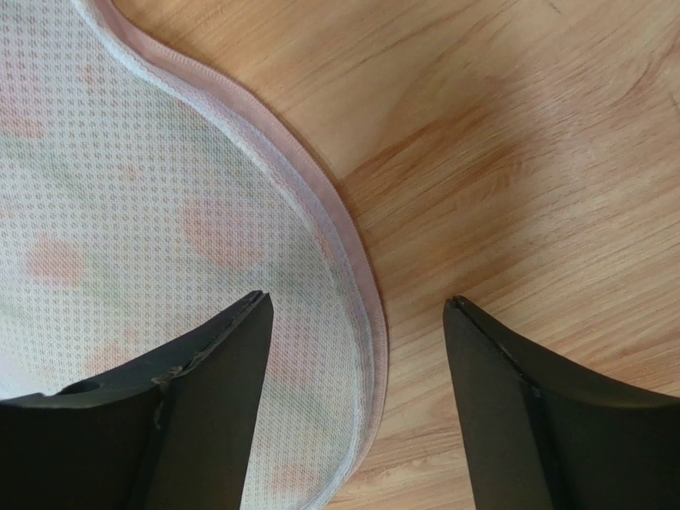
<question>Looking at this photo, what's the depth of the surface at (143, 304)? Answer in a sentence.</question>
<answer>The depth of the surface at (143, 304) is 0.16 meters.</answer>
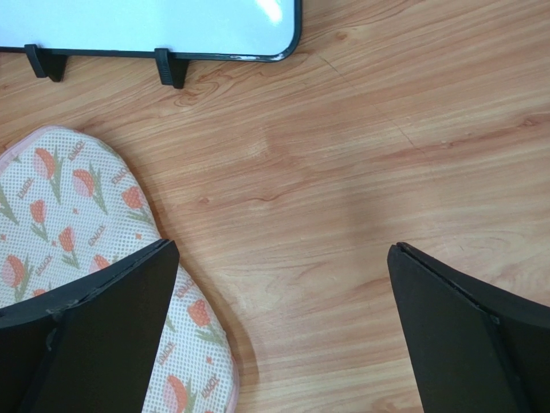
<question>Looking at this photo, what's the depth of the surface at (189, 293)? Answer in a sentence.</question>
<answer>The depth of the surface at (189, 293) is 0.30 meters.</answer>
